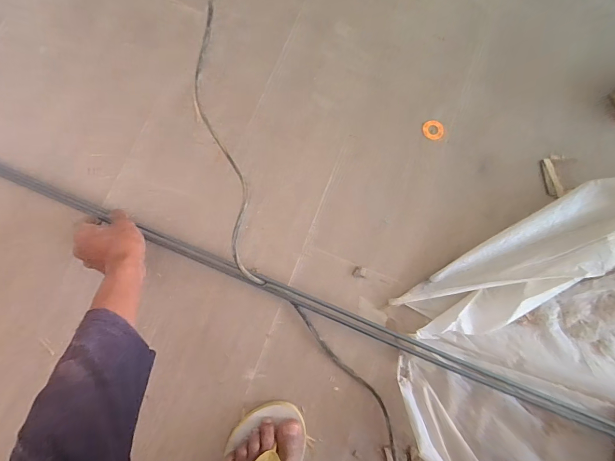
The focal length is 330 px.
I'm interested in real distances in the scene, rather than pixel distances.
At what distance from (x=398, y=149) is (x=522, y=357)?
0.342m

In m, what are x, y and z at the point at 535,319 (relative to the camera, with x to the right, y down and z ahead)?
(0.322, 0.126, 0.470)

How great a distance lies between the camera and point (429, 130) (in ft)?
1.710

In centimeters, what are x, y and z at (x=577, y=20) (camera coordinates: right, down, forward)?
(49.6, -38.6, 61.2)

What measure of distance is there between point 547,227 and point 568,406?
0.775 ft

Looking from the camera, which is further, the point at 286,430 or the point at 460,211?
the point at 460,211

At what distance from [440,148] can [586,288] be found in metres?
0.293

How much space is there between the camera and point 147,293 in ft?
1.540

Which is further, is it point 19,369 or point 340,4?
point 340,4

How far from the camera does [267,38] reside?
555 millimetres

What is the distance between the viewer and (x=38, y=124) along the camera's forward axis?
0.535m

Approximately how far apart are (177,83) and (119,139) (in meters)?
0.127

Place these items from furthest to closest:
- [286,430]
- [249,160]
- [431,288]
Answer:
[249,160], [431,288], [286,430]

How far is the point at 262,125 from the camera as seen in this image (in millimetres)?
525

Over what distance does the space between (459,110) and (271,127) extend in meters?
0.298

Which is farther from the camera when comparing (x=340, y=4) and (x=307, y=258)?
(x=340, y=4)

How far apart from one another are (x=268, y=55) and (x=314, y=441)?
58.0cm

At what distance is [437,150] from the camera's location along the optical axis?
51.6cm

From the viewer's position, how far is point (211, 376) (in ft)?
1.495

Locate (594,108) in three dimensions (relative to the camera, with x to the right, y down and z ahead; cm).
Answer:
(53.2, -22.6, 61.8)

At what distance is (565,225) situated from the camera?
0.458 m

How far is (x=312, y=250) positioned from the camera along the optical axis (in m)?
0.483

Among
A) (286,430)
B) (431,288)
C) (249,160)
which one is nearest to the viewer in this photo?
(286,430)
